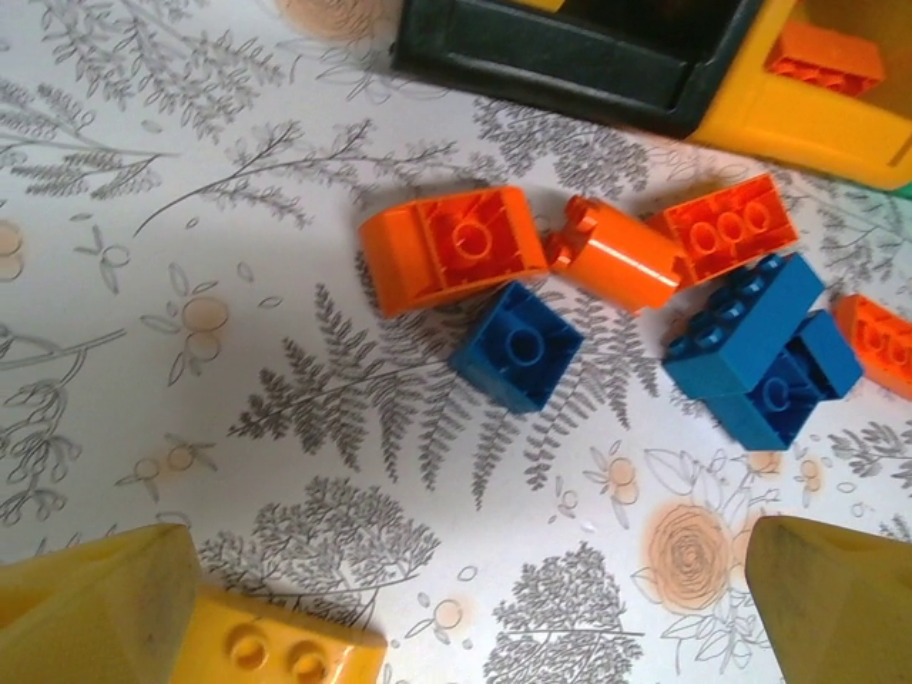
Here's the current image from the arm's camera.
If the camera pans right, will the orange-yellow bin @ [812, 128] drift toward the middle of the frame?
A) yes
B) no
A
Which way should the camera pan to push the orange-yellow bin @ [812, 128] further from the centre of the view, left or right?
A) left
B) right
A
